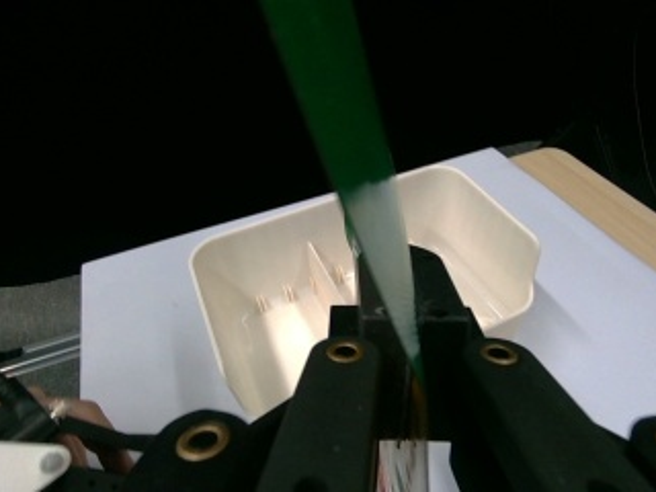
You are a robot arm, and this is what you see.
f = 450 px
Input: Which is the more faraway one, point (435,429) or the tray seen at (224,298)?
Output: The tray seen at (224,298).
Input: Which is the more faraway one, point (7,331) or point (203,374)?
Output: Point (7,331).
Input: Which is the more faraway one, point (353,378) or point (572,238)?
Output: Point (572,238).
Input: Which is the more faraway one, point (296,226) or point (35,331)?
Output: Point (35,331).
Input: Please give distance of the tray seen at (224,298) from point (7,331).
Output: Around 126.3 cm.
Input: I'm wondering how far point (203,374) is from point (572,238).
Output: Around 37.4 cm.
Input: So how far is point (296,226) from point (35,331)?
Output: Around 124.6 cm.
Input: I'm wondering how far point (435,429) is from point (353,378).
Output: Around 2.4 cm.
